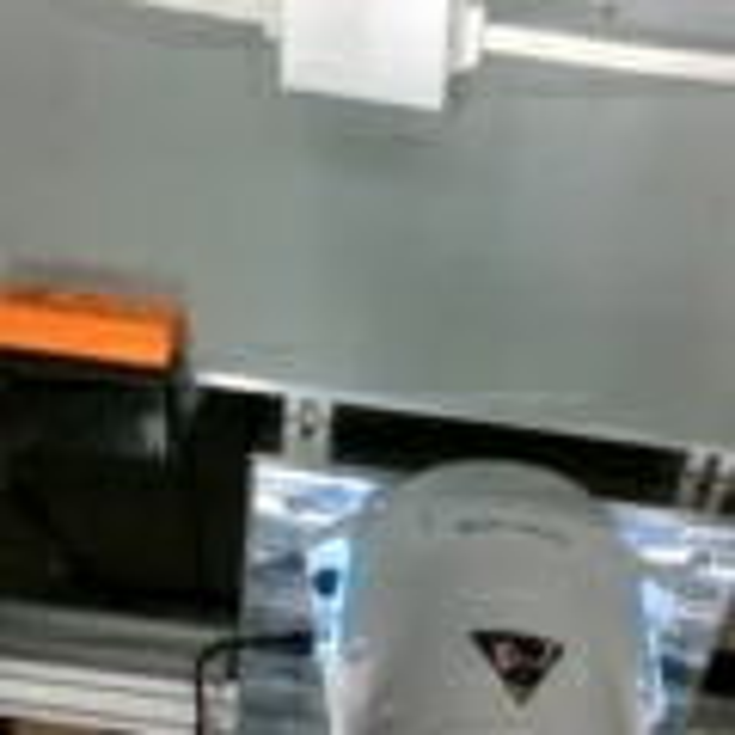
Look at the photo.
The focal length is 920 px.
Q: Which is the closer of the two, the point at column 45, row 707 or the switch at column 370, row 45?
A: The switch at column 370, row 45.
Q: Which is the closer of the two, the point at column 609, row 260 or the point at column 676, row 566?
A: The point at column 609, row 260.
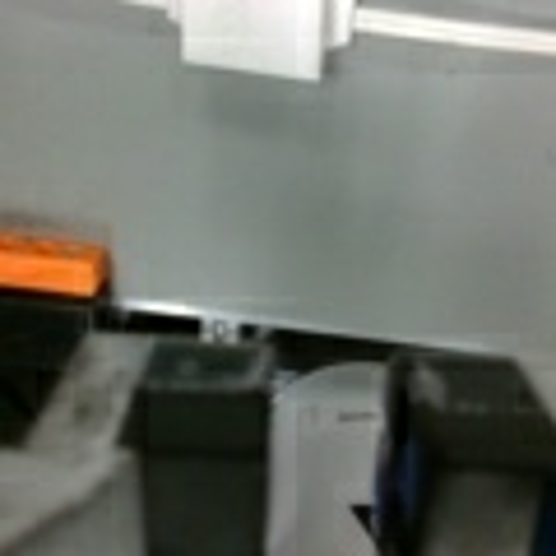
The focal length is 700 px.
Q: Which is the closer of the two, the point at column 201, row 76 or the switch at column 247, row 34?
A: The switch at column 247, row 34.
